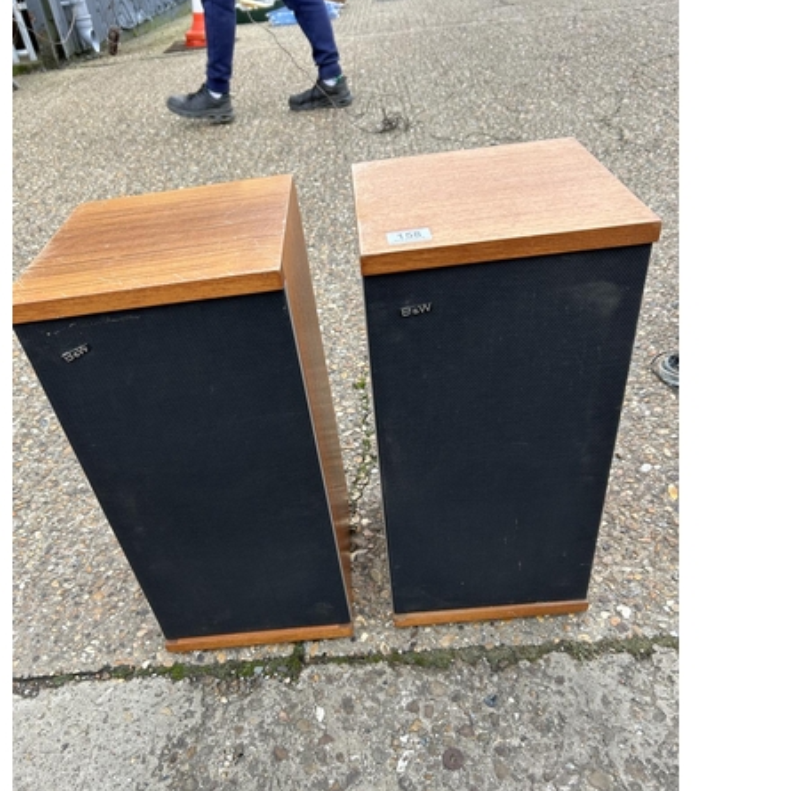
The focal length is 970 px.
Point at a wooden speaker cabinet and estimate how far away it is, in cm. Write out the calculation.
Position in the image: (498, 370)
Edge pixels: (487, 619), (509, 146)
Apparent span = √((509 − 487)² + (619 − 146)²) = 474 px
True span ≈ 54.9 cm
Distance from the camera = focal length × true span / apparent span = 970 × 54.9 / 474 = 112.3 cm
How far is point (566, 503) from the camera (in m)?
1.241
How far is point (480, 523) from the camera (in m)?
1.260
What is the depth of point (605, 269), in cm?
104.0
